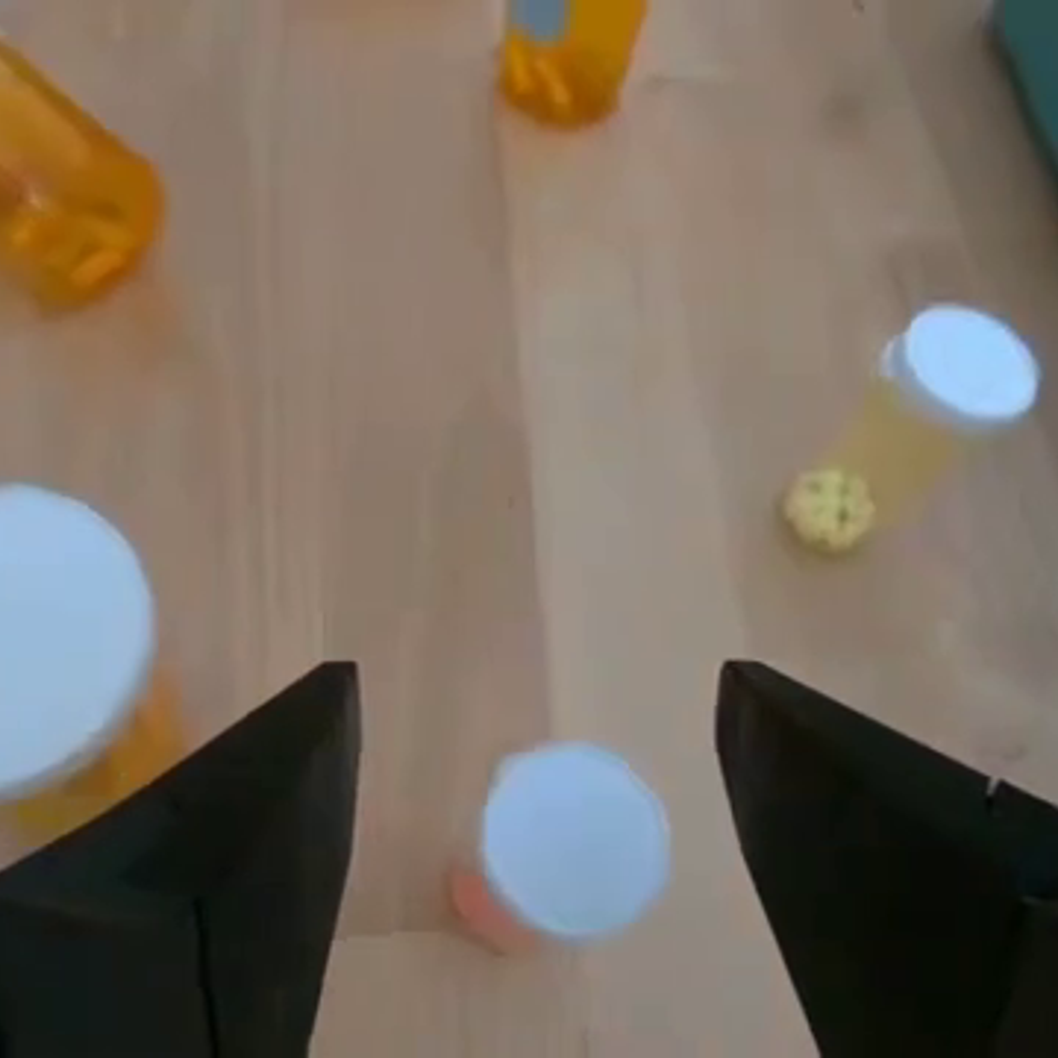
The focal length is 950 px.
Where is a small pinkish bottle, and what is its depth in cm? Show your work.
Position in the image: (565, 841)
Opposite edges: (482, 819), (656, 898)
Apparent size = √((656 − 482)² + (898 − 819)²) = 191 px
Physical size ≈ 2.5 cm
Depth = focal length × physical size ÷ apparent size = 950 × 2.5 ÷ 191 = 12.4 cm
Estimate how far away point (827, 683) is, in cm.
21.0
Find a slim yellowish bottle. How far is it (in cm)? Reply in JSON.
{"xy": [918, 418], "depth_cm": 17.8}
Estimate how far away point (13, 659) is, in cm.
12.6
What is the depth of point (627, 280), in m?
0.259
